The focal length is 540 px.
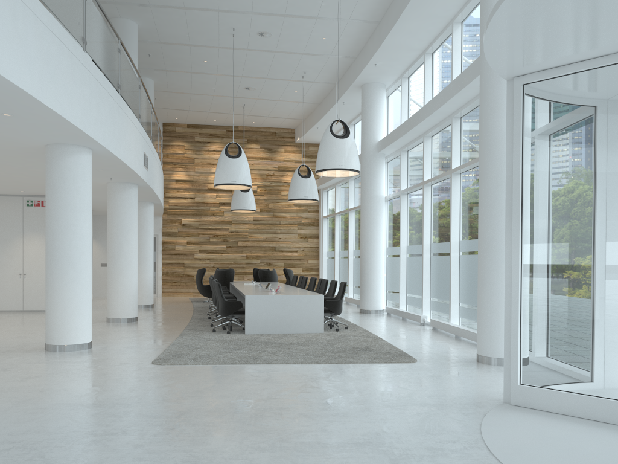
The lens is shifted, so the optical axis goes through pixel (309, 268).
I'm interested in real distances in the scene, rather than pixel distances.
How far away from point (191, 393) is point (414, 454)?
2.62 metres

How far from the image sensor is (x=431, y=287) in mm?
12050

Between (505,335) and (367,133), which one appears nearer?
(505,335)

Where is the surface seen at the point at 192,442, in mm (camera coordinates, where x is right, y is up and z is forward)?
(-876, -1299, 4014)

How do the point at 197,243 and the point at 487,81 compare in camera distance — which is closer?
the point at 487,81

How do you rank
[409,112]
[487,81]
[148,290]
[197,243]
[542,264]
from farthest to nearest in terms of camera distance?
[197,243]
[148,290]
[409,112]
[487,81]
[542,264]

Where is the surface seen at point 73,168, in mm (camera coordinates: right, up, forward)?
(-3523, 1510, 8022)

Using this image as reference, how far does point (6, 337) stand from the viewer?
31.1 feet

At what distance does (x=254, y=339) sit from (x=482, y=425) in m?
5.35

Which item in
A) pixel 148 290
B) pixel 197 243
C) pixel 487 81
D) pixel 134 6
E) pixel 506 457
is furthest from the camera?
pixel 197 243

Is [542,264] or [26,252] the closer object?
[542,264]

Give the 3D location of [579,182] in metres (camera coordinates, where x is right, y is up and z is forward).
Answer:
(2.39, 0.76, 4.72)

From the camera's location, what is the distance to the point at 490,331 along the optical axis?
23.5 feet

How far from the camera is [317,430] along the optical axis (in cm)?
432

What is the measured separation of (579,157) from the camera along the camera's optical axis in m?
4.73

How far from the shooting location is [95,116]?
25.3 feet

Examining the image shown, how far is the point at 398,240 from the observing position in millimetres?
14322

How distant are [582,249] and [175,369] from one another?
4.79 metres

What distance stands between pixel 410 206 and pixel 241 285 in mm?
4847

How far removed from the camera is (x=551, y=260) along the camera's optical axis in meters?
4.89

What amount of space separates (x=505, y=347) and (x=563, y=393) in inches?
25.8

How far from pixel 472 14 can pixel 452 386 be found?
293 inches

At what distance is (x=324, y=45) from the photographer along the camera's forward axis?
13.2m
